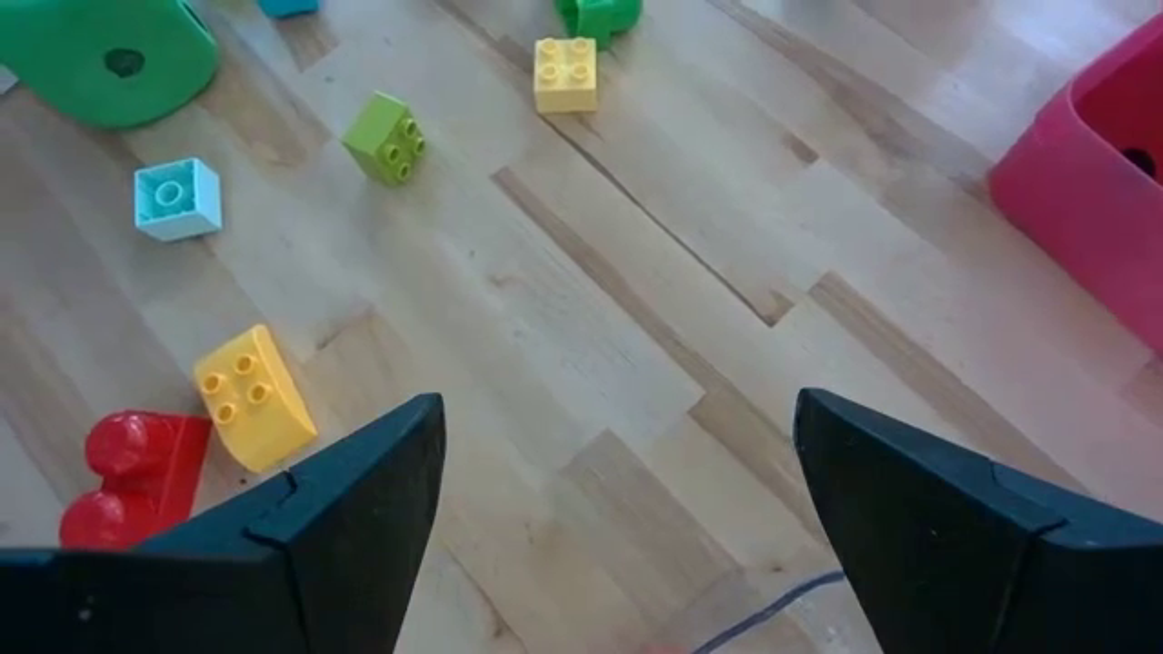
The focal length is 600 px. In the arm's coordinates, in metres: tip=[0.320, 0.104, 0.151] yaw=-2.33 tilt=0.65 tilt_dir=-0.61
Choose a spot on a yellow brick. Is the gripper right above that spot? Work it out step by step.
Yellow brick: at (255, 393)
Going straight down, the gripper lands at: (647, 468)
Error right in the image ≈ -0.172 m
Error up in the image ≈ 0.031 m
Image right, in the arm's axes = (cos(yaw), sin(yaw)) = (cos(-2.33), sin(-2.33)) = (-0.688, -0.725)
Image up, in the arm's axes = (-sin(yaw), cos(yaw)) = (0.725, -0.688)
Move = error right * image right + error up * image up = -0.172 * (-0.688, -0.725) + 0.031 * (0.725, -0.688) = (0.141, 0.103) m
Target = tip + move = (0.320, 0.104) + (0.141, 0.103) = (0.461, 0.207) m
Length of the move = sqrt(0.141^2 + 0.103^2) = 0.175 m
Lined up (within 0.02 m)? 0.175 >= 0.02, so no
